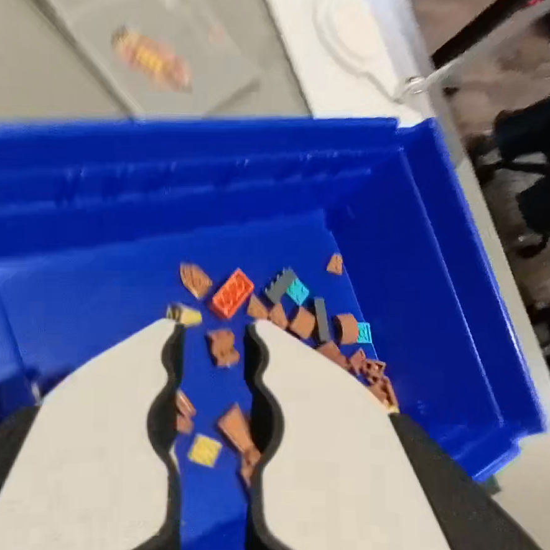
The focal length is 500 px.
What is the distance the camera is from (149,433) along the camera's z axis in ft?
0.275

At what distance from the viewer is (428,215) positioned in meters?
0.362

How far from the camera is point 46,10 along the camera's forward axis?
1.103 feet

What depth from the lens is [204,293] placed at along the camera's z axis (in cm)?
32.6

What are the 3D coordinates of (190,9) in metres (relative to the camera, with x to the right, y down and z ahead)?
(-0.068, -0.193, 0.410)

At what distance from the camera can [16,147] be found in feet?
0.630

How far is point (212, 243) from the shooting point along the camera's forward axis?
1.132 feet

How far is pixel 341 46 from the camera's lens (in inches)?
19.51

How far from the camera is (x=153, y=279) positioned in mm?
309

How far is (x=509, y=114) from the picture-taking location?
6.900 feet
